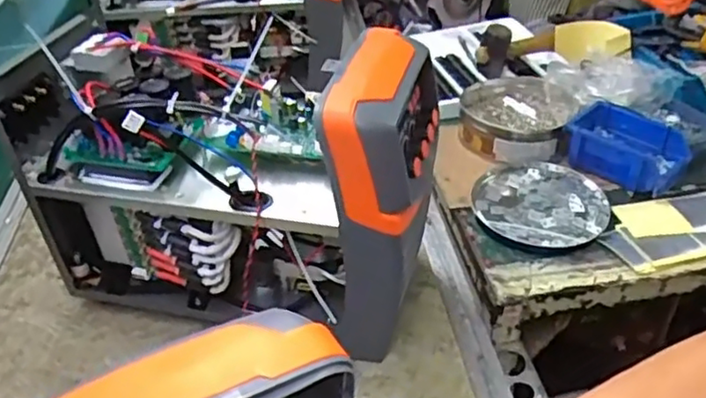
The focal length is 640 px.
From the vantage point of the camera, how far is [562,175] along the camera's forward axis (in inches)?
39.28

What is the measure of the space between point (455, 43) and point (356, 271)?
838 mm

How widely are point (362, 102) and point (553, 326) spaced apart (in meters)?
0.481

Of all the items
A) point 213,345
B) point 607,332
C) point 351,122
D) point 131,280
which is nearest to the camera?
point 213,345

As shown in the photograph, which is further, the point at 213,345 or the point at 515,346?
the point at 515,346

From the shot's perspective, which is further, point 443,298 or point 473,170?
point 473,170

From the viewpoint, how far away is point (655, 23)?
1286 mm

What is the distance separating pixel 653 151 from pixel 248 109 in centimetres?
62.1

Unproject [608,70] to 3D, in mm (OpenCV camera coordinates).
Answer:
(439, -221, 1105)

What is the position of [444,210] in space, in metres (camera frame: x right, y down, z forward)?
(0.136, 0.018, 0.964)

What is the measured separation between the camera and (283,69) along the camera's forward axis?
131.4 centimetres

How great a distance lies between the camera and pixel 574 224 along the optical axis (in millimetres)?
908

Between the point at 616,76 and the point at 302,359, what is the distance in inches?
36.77

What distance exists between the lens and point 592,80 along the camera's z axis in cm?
110.3

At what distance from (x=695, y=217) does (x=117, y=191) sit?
77.1 cm

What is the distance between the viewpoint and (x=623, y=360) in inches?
46.42

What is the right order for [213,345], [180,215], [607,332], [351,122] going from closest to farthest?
[213,345]
[351,122]
[180,215]
[607,332]

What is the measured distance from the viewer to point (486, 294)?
81.8cm

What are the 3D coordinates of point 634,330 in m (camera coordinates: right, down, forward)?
(0.524, 0.245, 1.199)

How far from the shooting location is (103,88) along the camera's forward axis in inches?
28.95

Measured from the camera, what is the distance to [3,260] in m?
0.947

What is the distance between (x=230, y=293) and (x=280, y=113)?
22.5cm

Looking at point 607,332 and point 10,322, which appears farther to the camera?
point 607,332
